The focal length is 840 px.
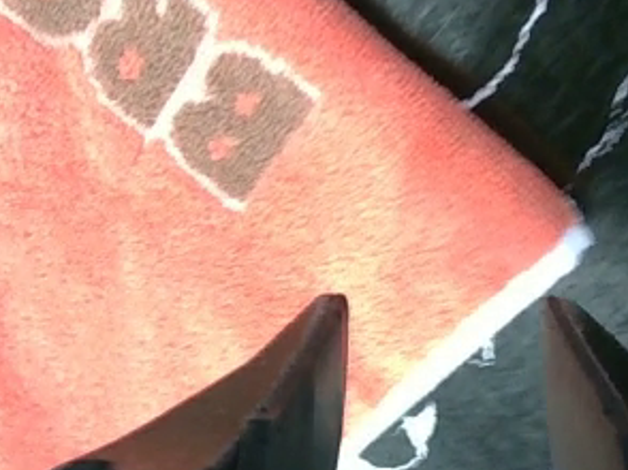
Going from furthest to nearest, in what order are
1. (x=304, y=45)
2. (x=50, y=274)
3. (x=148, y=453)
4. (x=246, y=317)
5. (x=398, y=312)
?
(x=50, y=274)
(x=246, y=317)
(x=398, y=312)
(x=304, y=45)
(x=148, y=453)

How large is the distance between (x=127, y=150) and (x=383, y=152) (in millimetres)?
66

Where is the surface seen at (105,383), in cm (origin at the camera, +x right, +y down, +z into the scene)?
(-5.5, 4.0, 24.0)

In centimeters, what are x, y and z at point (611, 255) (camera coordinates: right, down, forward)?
(6.3, 0.4, 17.0)

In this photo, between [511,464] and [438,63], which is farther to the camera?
[511,464]

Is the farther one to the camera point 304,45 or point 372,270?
point 372,270

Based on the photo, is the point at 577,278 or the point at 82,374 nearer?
the point at 577,278

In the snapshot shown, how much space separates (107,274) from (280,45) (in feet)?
0.281

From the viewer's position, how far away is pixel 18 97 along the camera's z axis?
0.209 metres

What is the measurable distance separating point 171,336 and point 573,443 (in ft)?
0.452

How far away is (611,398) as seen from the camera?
9.2cm

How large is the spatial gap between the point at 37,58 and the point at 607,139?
13.0cm

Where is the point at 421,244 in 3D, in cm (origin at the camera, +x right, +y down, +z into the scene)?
(2.3, 0.2, 17.8)

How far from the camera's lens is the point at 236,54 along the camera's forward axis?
17.7 centimetres

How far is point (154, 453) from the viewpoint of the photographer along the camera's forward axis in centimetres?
8.4

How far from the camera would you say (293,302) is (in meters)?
0.199

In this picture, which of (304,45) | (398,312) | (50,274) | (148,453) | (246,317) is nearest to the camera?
(148,453)

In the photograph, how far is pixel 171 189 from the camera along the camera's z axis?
0.667 feet

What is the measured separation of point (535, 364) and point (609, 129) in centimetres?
5.9

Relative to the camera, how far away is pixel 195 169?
0.198 metres

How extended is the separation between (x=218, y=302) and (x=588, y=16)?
111 mm

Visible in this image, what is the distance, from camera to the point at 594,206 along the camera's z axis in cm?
16.7

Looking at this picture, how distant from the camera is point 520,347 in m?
0.188
